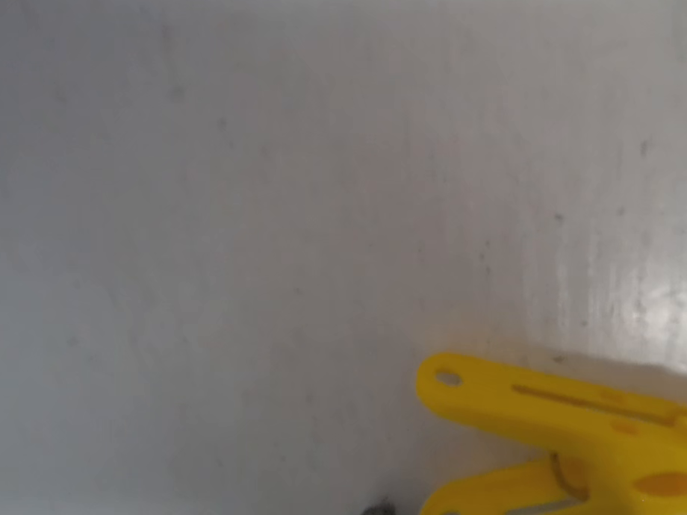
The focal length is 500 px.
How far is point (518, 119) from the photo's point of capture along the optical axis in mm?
62

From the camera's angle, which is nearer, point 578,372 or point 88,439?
point 578,372

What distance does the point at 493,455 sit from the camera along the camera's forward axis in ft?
0.275

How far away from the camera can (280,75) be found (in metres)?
0.067

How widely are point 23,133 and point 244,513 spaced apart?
2.63 inches

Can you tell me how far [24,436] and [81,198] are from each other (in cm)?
4.3

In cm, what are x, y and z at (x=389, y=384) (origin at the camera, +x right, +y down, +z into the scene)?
(0.8, 1.9, 8.1)

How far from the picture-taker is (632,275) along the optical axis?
0.067 metres

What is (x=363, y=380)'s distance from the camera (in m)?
0.082

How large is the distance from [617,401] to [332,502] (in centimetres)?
5.2

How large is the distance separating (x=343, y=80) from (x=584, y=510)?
0.231 feet

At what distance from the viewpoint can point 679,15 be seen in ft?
0.174

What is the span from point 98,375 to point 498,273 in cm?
6.5

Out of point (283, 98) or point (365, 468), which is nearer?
point (283, 98)

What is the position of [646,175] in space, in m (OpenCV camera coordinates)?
(0.041, -0.010, 0.061)

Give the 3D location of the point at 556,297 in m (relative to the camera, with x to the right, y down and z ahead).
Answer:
(0.032, 0.006, 0.070)

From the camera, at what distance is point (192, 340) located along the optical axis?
0.278 feet

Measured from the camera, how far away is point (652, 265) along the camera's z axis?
0.216ft

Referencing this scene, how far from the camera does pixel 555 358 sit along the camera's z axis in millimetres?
75
